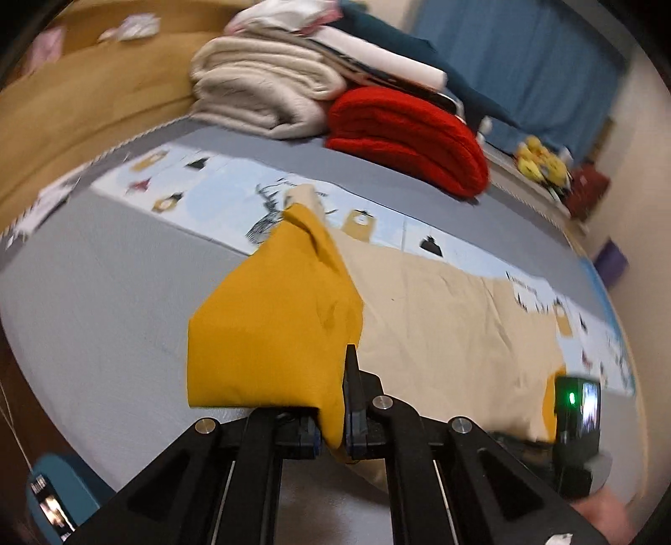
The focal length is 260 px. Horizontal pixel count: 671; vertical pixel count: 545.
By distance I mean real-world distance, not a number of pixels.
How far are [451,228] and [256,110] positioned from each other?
0.714m

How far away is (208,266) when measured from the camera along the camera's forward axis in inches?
13.76

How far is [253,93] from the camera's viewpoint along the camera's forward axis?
2.109ft

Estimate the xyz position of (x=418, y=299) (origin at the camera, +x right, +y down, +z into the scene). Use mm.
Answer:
(124, 20, 366)

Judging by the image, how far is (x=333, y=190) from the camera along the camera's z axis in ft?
1.904

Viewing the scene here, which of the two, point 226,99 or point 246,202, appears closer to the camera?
point 246,202

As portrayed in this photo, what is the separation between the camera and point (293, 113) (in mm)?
648

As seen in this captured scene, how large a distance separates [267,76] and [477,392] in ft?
3.186

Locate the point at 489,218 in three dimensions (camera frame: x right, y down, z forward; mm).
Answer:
(537, -233, 758)

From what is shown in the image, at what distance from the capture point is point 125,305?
0.268m

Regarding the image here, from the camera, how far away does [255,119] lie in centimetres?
69.4

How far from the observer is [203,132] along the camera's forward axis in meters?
0.686

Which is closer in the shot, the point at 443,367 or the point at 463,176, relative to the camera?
the point at 443,367

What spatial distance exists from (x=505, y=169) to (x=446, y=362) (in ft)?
4.138

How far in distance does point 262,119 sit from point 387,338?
0.773m

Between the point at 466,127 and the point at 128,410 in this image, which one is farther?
the point at 466,127

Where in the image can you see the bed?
[105,285]

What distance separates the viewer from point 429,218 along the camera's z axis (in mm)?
616
